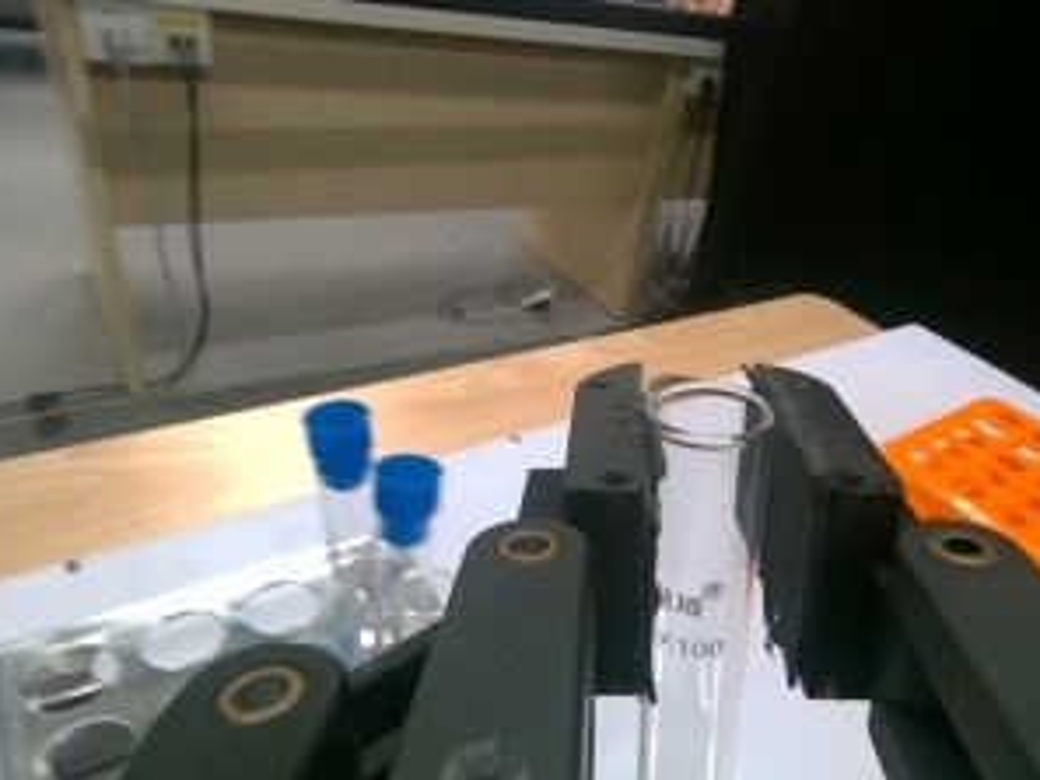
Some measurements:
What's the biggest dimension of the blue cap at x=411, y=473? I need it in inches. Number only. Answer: 0.8
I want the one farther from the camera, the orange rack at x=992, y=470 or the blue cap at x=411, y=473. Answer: orange rack
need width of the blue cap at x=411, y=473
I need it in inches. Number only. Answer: 0.5
